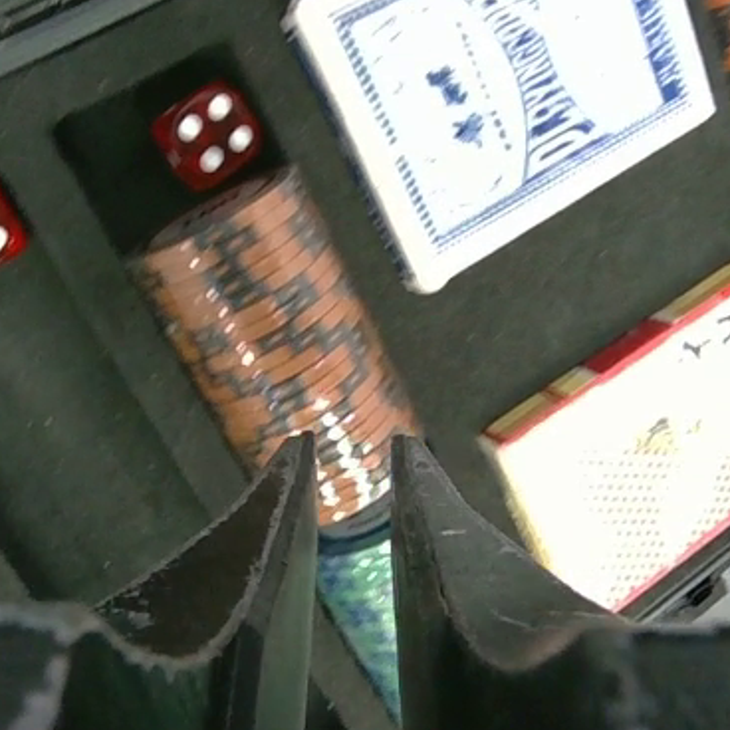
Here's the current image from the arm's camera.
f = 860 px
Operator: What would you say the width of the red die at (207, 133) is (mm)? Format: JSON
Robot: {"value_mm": 20}
